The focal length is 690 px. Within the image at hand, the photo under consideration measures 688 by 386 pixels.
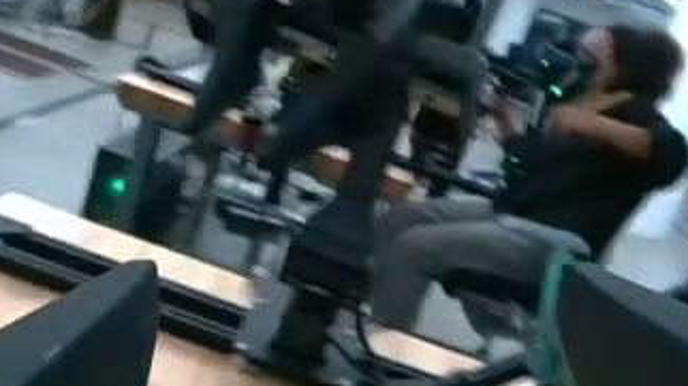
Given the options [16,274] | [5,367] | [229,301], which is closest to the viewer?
[5,367]

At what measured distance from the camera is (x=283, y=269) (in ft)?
2.22

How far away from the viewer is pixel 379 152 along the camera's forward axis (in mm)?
622

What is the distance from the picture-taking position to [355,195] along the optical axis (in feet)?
2.12

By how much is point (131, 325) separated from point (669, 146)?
6.433ft

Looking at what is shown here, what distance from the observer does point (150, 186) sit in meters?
1.92

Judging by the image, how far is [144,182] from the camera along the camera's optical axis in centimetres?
184.8

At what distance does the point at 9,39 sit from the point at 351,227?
5.06 metres

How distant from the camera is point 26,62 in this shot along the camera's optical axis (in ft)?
14.84

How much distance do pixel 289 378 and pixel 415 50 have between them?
40.8 cm

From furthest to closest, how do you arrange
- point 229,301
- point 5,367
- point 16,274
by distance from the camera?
point 229,301
point 16,274
point 5,367

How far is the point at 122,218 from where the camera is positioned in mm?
1856

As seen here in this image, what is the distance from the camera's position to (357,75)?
370 millimetres

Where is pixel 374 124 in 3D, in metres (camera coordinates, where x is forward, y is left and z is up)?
(0.381, -0.016, 0.038)

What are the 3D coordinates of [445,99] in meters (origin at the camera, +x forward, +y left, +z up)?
(0.399, -0.058, 0.054)

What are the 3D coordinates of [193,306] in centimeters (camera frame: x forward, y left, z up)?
(73.0, 16.0, -12.0)

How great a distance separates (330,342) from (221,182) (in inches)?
84.94

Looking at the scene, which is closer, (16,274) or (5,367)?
(5,367)

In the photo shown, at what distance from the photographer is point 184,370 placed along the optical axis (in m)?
0.65

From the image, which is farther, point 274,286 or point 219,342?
point 274,286

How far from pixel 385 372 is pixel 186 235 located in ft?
6.22

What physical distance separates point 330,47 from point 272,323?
1.309 feet
